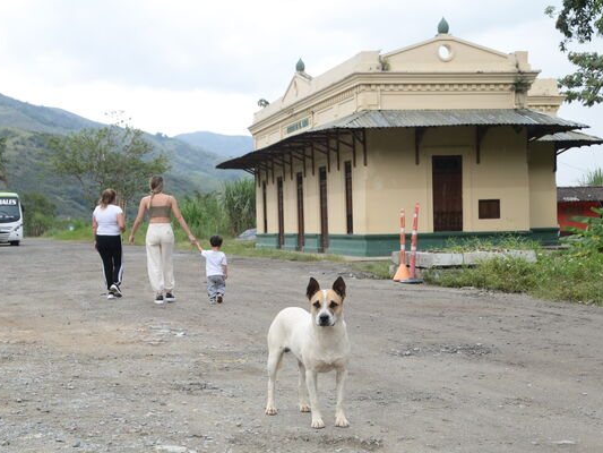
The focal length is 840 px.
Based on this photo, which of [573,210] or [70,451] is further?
[573,210]

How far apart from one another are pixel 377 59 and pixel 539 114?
4.97 metres

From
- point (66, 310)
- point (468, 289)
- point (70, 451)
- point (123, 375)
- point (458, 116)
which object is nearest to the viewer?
point (70, 451)

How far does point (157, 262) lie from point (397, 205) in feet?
43.5

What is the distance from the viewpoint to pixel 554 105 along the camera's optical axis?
30.5 m

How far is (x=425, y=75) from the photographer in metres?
24.6

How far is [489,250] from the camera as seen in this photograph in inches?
622

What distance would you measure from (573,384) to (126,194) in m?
60.6

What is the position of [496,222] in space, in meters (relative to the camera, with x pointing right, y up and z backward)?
(5.79, 0.12, -25.20)

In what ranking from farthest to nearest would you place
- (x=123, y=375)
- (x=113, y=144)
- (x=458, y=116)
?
1. (x=113, y=144)
2. (x=458, y=116)
3. (x=123, y=375)

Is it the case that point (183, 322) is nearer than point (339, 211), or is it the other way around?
point (183, 322)

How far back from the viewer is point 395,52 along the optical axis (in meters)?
24.7

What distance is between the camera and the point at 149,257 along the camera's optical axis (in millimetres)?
12400

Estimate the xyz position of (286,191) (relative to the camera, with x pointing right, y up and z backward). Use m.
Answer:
(-0.57, 1.33, -32.59)

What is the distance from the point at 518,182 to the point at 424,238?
354 cm

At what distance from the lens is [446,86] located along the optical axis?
24825mm

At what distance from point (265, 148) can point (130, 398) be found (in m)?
22.9

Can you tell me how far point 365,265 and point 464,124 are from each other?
509 cm

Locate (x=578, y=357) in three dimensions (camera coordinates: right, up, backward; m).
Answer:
(2.58, -1.22, -7.88)

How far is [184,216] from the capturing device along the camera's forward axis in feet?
139

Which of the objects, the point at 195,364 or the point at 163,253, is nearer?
the point at 195,364

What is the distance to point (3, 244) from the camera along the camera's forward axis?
48.9m

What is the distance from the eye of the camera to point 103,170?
63260mm
